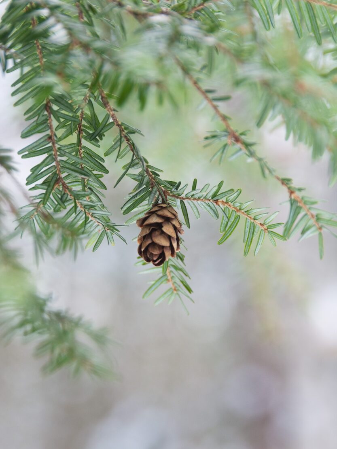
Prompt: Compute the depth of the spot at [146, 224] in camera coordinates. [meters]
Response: 0.163 m

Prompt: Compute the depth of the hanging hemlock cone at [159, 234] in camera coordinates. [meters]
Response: 0.161 m

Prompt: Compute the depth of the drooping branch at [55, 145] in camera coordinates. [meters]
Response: 0.162 m

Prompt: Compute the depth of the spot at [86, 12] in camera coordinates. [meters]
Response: 0.159 m

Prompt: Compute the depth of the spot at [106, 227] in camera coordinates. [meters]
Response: 0.170 m

